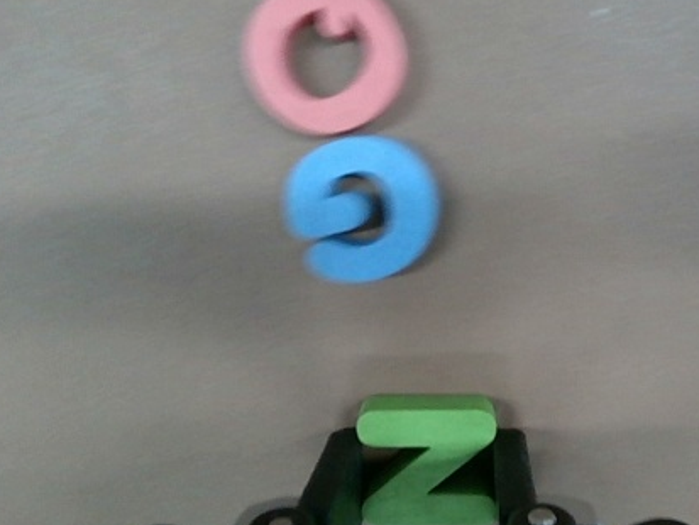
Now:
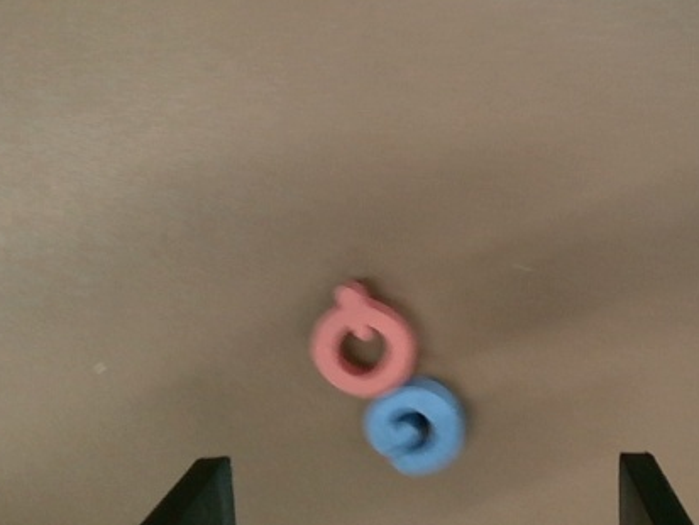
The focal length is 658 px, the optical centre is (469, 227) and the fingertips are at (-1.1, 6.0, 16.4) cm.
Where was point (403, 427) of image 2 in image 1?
[346, 197]
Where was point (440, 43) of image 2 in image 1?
out of view
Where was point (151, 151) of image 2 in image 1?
out of view
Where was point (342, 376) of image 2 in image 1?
[281, 89]
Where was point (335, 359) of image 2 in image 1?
[280, 57]
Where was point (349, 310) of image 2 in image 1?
out of view
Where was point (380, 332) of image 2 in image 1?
[362, 35]
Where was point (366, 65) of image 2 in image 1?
out of view
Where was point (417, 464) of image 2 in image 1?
[346, 266]
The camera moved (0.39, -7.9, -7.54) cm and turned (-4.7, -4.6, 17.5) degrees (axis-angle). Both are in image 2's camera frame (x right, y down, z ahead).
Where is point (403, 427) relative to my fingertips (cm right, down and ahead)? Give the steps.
Match in image 1: (346, 197)
Lens distortion: small
Without the rotation = (346, 197) rotated by (4.7, 4.6, -17.5) degrees = (387, 174)
Shift in y = 174 − 427 = -253 px
Pixels from centre = 174 − 227 = -53 px
Depth = (focal length × move down − pixels from centre × move ahead) / shift = (658 × (-7.9) − (-53) × (-7.54)) / (-253) = (-5198.2 − 399.62) / (-253) = -5597.82 / (-253) = 22.1 cm
Right of the camera = (x − centre x) × depth / focal length = (403 − 469) × 22.1 / 658 = -2.2 cm
Down from the camera = (y − centre y) × depth / focal length = (427 − 227) × 22.1 / 658 = 6.7 cm
Offset = (right, down, depth) − fingertips = (-2.2, 6.7, 22.1) − (-1.1, 6.0, 16.4) = (-1.1, 0.7, 5.7) cm
Is that point where the fingertips would close? no
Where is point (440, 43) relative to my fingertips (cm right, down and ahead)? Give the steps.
Match in image 1: out of view, so can't triangulate
Depth ≈ 19.6 cm
Right of the camera = (x − centre x) × depth / focal length = (440 − 469) × 19.6 / 658 = -0.9 cm
Down from the camera = (y − centre y) × depth / focal length = (43 − 227) × 19.6 / 658 = -5.5 cm
Offset = (right, down, depth) − fingertips = (-0.9, -5.5, 19.6) − (-1.1, 6.0, 16.4) = (0.2, -11.5, 3.2) cm
Is that point where the fingertips would close? no
